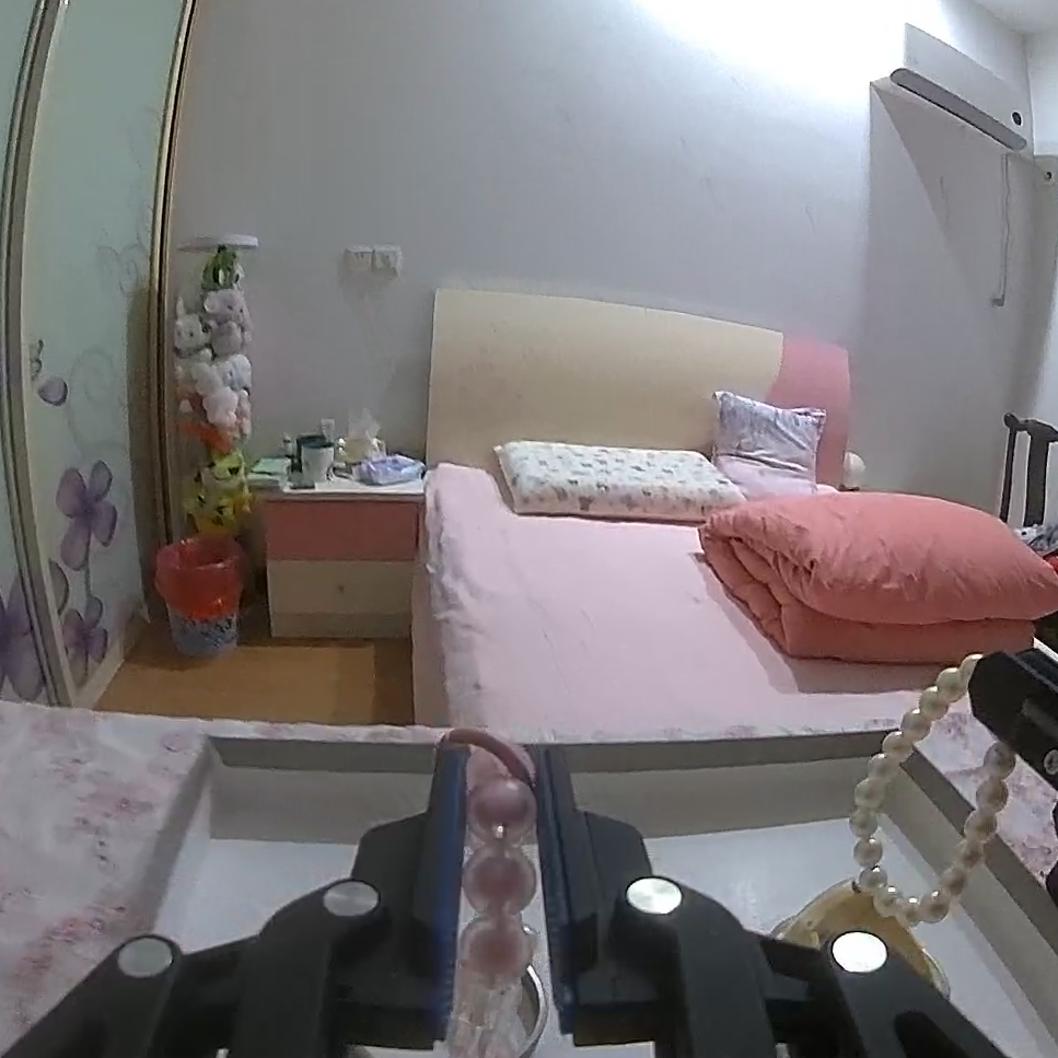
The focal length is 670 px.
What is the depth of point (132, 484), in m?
1.78
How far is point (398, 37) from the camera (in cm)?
156.7
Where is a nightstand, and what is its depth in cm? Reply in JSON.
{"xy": [341, 546], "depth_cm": 184.6}
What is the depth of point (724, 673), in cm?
107.3
